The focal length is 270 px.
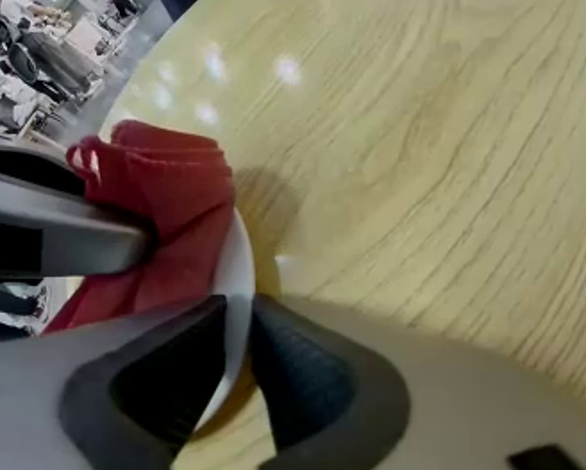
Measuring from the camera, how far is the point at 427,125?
108mm

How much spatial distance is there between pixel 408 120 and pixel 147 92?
27.8cm

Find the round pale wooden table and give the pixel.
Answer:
(502, 125)

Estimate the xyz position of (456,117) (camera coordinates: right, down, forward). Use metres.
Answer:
(0.073, -0.046, 0.104)

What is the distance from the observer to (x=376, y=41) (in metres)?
0.131

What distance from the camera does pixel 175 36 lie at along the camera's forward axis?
27.5cm

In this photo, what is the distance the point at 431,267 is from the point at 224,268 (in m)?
0.090

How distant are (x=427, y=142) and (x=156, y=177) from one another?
0.114m

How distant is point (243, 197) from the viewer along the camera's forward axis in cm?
14.0

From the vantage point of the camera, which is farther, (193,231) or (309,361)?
(193,231)

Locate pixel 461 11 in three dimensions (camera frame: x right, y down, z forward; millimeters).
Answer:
(104, -116, 111)

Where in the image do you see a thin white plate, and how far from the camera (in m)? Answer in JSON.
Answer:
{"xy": [238, 268], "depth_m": 0.127}

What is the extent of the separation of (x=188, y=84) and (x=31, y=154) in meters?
0.159

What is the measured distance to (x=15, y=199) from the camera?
6.3 cm

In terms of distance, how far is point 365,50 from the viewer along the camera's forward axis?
13.3 cm

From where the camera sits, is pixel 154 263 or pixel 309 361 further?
pixel 154 263

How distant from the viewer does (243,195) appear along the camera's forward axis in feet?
0.460

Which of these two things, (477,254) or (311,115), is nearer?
(477,254)

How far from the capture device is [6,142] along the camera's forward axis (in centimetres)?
8.3
